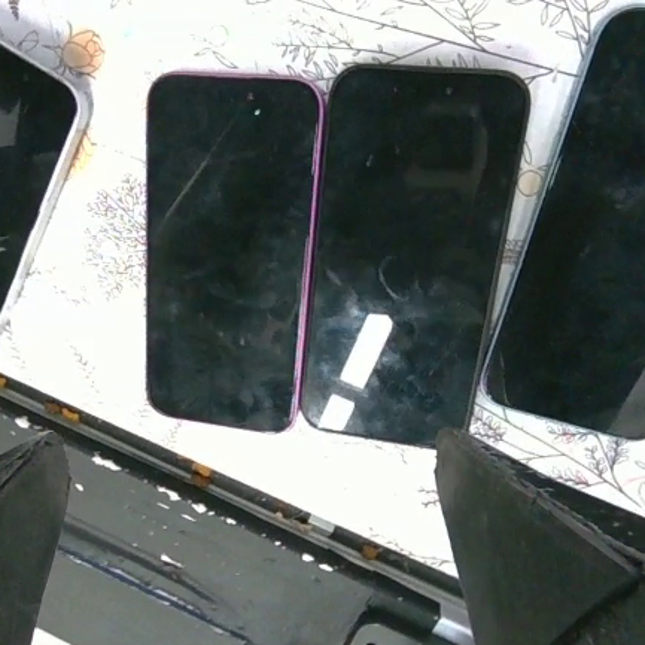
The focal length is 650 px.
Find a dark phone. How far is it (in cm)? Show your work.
Position in the image: (426, 125)
Endpoints: (394, 441), (432, 69)
Apparent span = sqrt((432 - 394)^2 + (441 - 69)^2) = 374 px
True span ≈ 14.5 cm
Distance from the camera = focal length * true span / apparent span = 650 * 14.5 / 374 = 25.2 cm
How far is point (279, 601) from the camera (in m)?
0.32
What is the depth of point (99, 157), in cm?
27.6
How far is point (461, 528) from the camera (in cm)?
13.2
